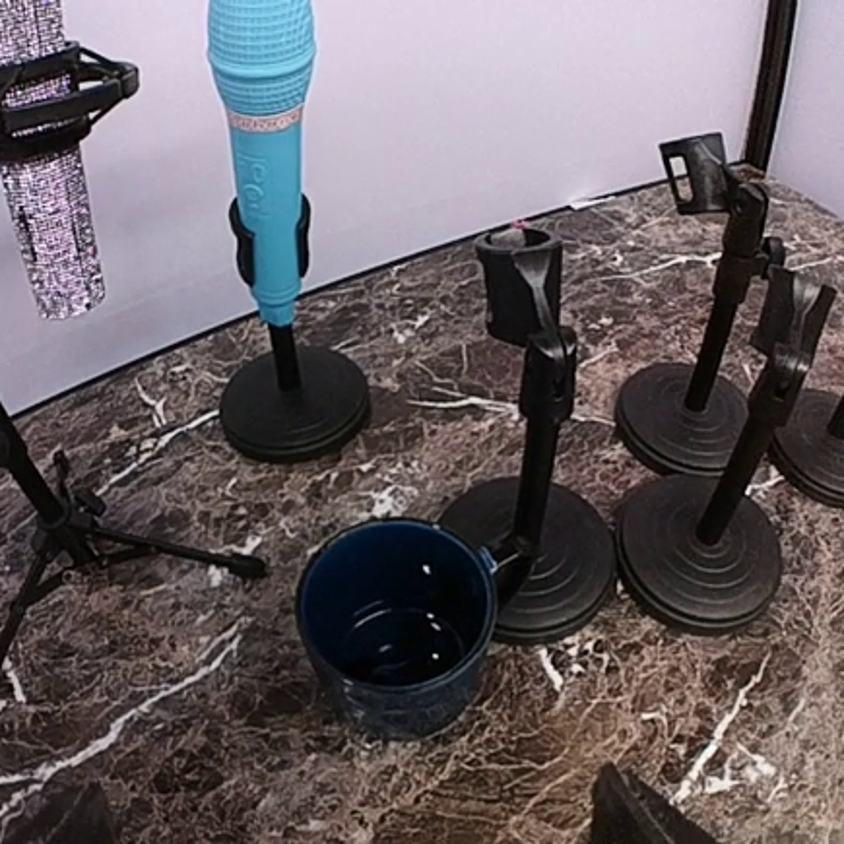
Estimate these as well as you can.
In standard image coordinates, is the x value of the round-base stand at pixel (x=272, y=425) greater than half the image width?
no
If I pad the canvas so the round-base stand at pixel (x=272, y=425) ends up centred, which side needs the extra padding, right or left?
left
